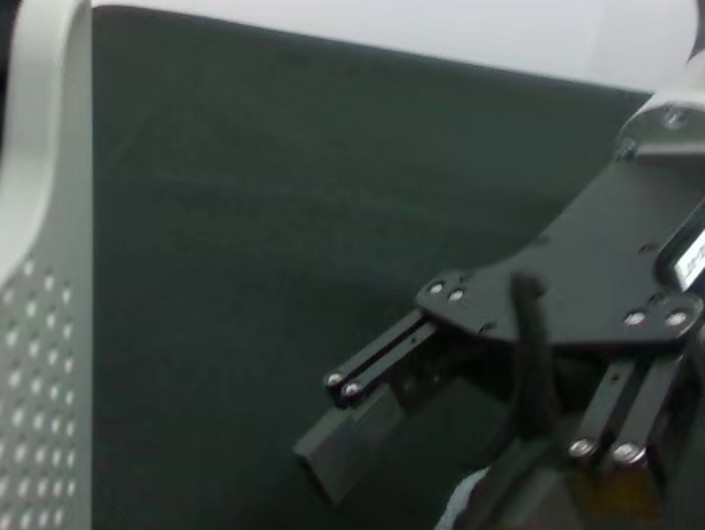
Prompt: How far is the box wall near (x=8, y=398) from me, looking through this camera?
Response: roughly 0.184 m

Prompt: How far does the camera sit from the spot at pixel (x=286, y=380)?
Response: roughly 0.386 m

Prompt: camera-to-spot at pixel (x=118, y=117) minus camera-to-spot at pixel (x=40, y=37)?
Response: roughly 0.392 m

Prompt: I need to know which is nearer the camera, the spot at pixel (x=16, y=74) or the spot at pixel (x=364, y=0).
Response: the spot at pixel (x=16, y=74)

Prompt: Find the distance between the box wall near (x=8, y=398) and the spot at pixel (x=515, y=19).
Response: roughly 0.572 m

